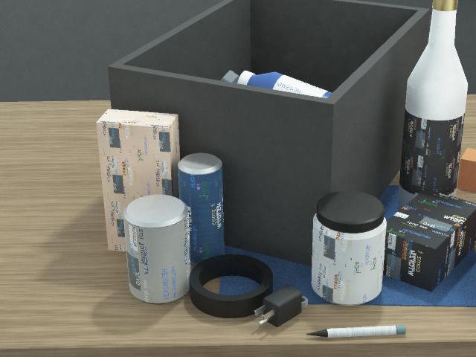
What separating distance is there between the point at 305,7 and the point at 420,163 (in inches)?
14.21

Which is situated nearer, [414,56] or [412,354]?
[412,354]

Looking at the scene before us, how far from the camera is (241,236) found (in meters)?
1.126

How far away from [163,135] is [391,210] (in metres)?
0.357

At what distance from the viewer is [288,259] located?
43.62 inches

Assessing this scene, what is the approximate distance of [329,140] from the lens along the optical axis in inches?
39.74

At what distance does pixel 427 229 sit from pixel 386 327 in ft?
0.480

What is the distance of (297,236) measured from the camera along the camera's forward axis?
3.565 feet

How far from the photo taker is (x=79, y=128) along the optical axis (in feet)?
4.869

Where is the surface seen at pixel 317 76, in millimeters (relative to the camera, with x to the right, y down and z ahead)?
(127, -163, 1420)

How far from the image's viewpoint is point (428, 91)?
1.105 m

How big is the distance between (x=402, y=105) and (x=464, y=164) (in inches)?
4.74

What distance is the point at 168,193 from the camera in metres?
1.081

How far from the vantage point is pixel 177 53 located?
1.233 metres

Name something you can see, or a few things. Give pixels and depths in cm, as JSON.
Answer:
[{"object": "pen", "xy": [361, 331], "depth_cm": 96.9}]

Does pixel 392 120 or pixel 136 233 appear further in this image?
pixel 392 120

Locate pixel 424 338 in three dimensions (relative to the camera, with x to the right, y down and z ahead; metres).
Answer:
(0.204, 0.174, 0.970)

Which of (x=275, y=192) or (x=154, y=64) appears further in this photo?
(x=154, y=64)
